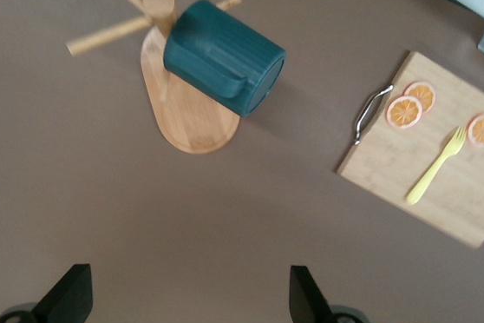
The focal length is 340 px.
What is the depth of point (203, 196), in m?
0.599
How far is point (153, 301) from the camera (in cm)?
64.2
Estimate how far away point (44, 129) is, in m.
0.555
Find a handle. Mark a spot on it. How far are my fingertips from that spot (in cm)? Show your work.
Where the fingertips would meet: pixel (190, 285), depth ≈ 16.4 cm
Handle: pixel (414, 195), depth ≈ 60.5 cm
Forward = object depth − fingertip depth = 60.5 − 16.4 = 44.1 cm
Right of the fingertips ≈ 37.7 cm
Down from the fingertips ≈ 0.6 cm
Distance = √(forward² + right² + down²) = √(44.1² + 37.7² + 0.6²) = 58.0 cm
